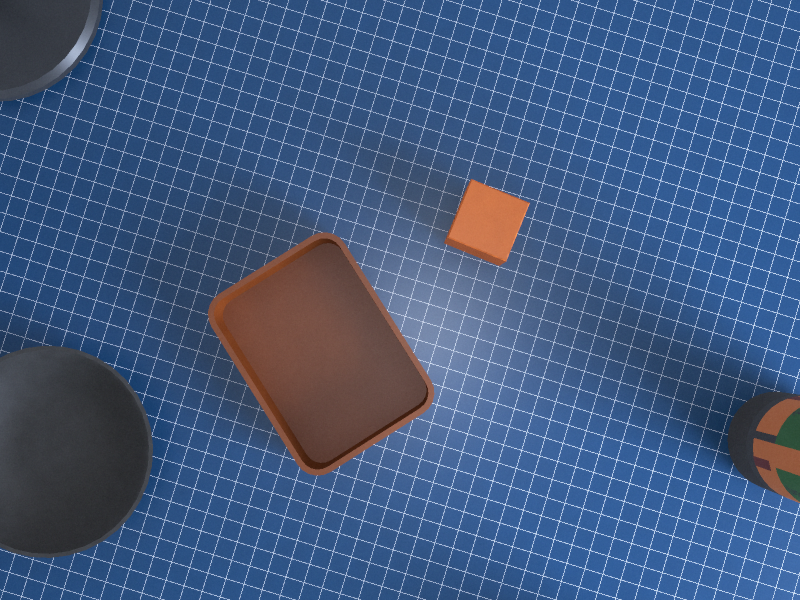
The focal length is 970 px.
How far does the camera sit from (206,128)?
0.757 meters

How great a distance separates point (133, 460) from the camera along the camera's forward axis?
28.87 inches

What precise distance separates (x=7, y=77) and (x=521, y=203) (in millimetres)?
403

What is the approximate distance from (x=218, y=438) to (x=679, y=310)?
14.66 inches

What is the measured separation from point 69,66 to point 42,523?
350mm

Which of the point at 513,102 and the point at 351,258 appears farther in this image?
the point at 513,102

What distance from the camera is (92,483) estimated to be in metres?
0.742

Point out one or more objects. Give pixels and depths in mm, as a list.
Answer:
- bowl (67,451): 742 mm

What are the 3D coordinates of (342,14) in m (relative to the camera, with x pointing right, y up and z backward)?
(-0.045, 0.225, -0.761)

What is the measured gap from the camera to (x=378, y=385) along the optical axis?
748 millimetres

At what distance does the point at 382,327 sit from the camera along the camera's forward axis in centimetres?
74.9

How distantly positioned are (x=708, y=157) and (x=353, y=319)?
1.005ft

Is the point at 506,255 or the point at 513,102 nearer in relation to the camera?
the point at 506,255

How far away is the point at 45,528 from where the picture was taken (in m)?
0.729

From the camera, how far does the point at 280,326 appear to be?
749mm

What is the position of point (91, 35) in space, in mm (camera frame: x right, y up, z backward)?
(-238, 204, -747)

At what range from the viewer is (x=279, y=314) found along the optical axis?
0.749m
